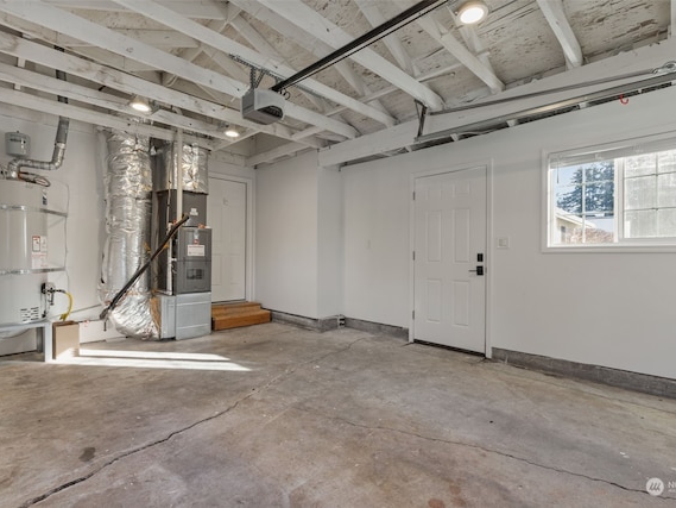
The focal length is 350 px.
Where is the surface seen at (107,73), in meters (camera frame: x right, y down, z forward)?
(-2.00, -1.57, 3.13)

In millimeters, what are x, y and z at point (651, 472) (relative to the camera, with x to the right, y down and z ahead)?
(1691, 1177, 1794)

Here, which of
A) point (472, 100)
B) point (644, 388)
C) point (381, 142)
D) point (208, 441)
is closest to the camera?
point (208, 441)

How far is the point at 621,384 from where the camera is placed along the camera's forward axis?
2.90 meters

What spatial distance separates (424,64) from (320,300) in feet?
10.8

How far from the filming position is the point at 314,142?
493cm

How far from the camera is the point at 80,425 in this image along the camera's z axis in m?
2.38

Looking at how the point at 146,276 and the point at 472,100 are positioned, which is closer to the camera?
the point at 472,100

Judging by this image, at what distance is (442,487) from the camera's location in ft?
5.62

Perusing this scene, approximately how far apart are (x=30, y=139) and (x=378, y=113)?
3902 millimetres

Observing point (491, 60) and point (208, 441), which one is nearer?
point (208, 441)

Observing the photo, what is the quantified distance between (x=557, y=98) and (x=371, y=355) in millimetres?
3145

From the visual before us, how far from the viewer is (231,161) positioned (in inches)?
232

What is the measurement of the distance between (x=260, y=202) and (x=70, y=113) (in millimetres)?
2817

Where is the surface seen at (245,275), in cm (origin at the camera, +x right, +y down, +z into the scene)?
(-160, 37, 613)

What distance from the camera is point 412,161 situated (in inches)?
178

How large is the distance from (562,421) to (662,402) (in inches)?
39.8

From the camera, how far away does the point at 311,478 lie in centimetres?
180

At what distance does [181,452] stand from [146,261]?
3016 millimetres

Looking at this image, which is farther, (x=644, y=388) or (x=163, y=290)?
(x=163, y=290)

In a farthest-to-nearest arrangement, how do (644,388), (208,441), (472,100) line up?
(472,100) → (644,388) → (208,441)

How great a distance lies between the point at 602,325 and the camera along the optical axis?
9.86ft

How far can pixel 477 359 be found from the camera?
373 centimetres
